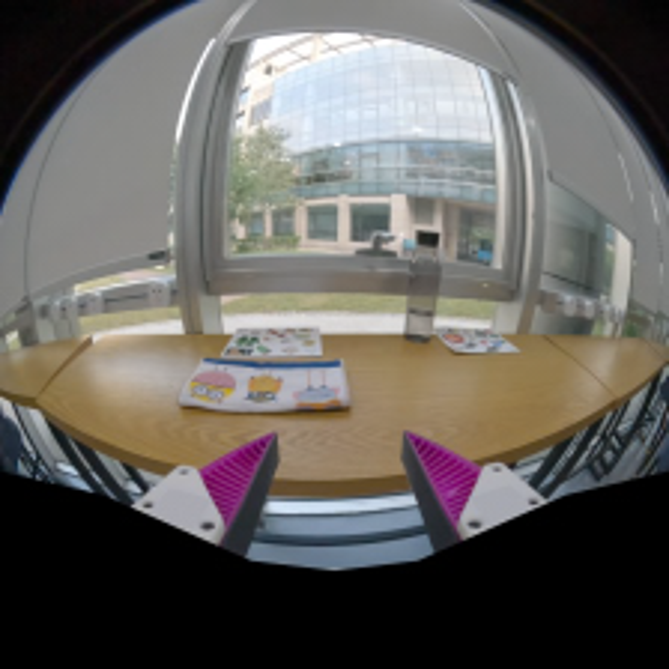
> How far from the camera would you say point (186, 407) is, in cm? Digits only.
33.9
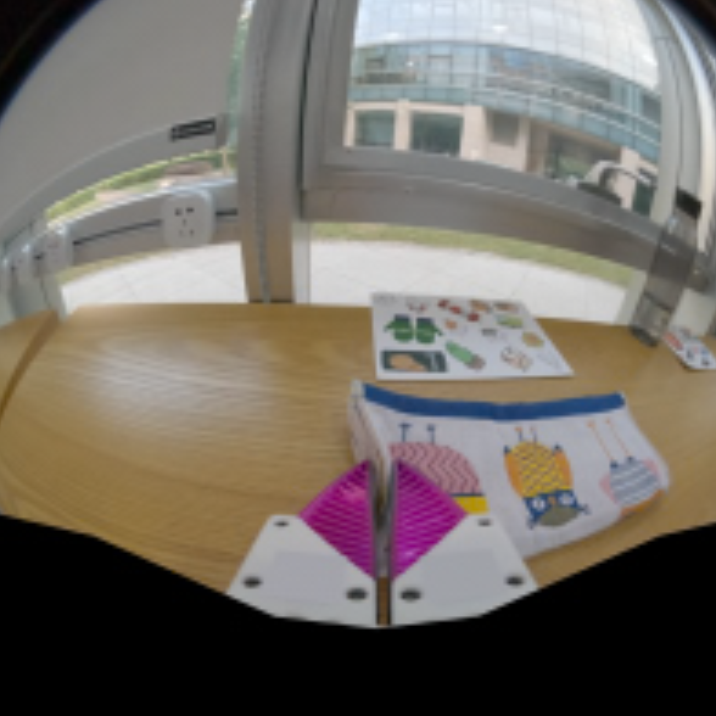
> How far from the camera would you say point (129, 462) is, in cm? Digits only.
16.7
